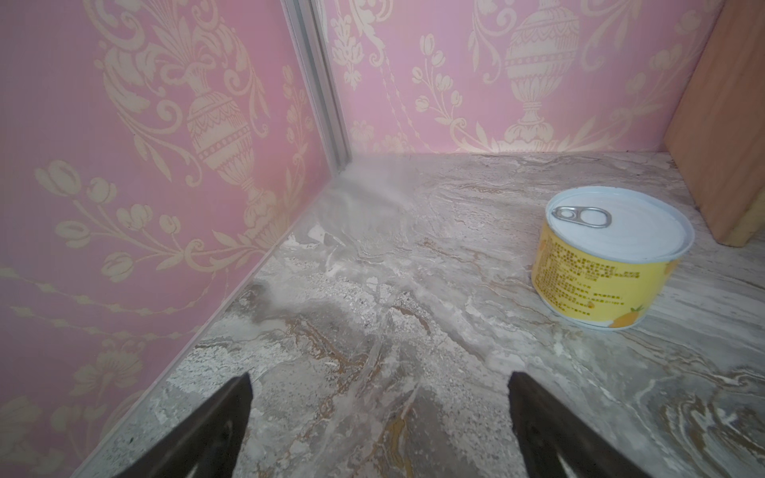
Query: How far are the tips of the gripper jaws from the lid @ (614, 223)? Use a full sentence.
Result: The distance from the fingertips to the lid @ (614, 223) is 18.1 cm.
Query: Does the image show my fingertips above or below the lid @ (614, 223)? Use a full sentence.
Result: In the image, the fingertips are below the lid @ (614, 223).
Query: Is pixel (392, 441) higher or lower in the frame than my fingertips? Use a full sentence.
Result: In the frame, pixel (392, 441) appears lower than the fingertips.
